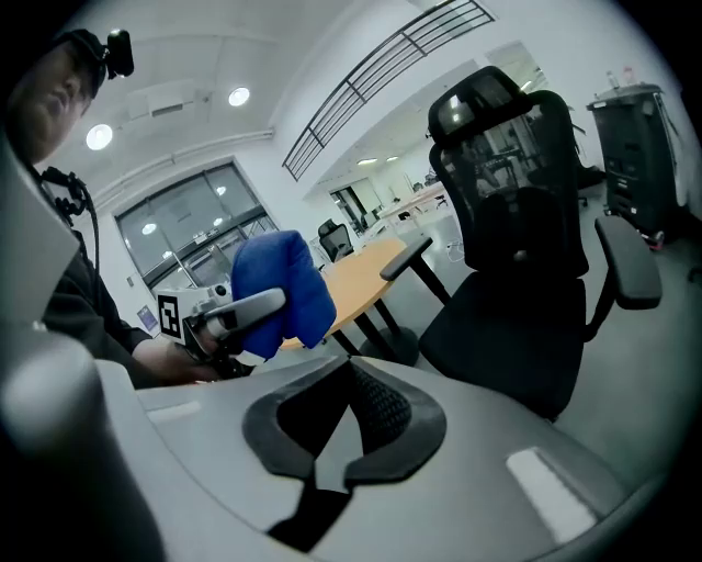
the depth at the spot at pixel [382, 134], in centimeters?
333.2 cm

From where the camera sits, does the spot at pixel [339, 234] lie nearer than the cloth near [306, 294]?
no

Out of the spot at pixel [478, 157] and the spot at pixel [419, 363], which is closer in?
the spot at pixel [478, 157]

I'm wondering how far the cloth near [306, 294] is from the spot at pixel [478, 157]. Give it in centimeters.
66.9 cm

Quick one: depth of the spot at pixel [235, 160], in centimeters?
360.9 cm

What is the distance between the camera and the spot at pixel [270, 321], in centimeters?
17.5 cm

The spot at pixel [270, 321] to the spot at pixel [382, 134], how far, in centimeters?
476.6 cm

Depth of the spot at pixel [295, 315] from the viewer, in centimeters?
18.4 cm

